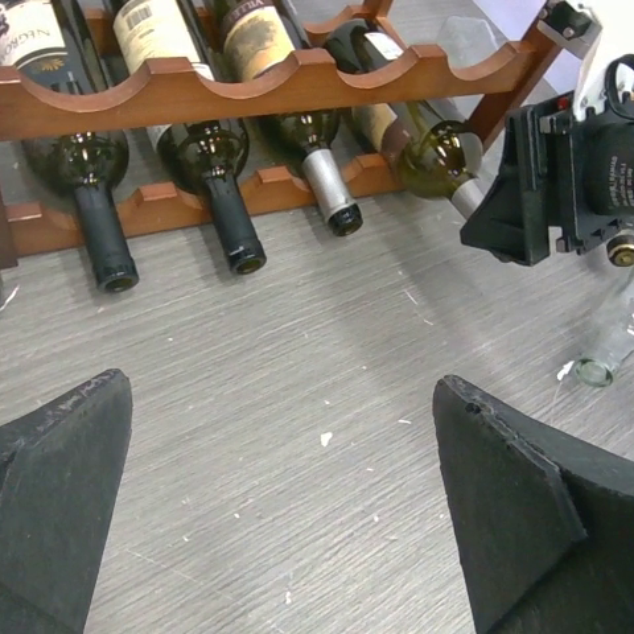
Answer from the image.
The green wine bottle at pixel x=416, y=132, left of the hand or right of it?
right
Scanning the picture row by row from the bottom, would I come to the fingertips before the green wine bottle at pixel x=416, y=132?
yes
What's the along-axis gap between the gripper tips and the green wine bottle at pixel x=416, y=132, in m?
0.344 metres
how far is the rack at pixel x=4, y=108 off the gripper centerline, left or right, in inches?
left 5.9 inches
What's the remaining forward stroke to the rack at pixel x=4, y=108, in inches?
7.9 inches
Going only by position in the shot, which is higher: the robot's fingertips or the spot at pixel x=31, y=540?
the robot's fingertips
